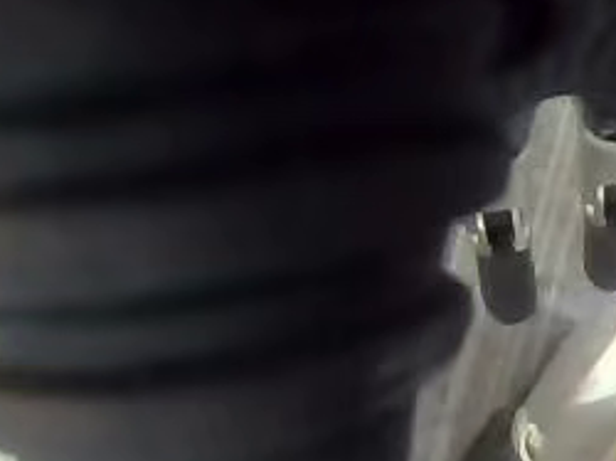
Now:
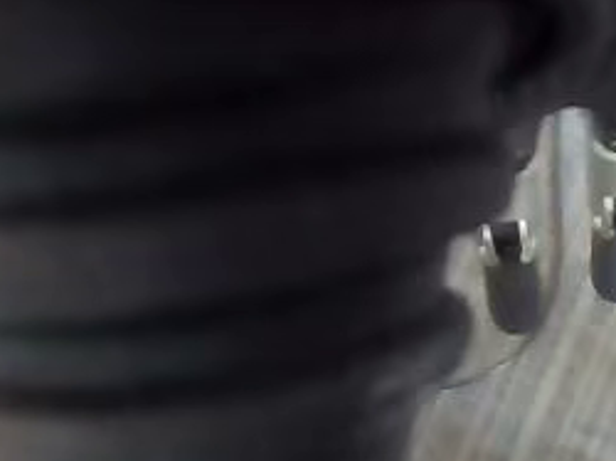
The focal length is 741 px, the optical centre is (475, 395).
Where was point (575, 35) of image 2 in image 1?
on the gripper
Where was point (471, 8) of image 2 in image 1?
on the gripper
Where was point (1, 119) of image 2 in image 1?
on the gripper
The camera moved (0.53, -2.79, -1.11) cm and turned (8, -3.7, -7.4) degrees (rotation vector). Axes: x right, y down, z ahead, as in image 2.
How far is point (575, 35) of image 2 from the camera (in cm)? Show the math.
In image 1: it moves with the camera, so can't triangulate
Depth by eye ~ 6.7 cm
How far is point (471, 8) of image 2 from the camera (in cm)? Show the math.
In image 1: it moves with the camera, so can't triangulate
Depth by eye ~ 5.7 cm
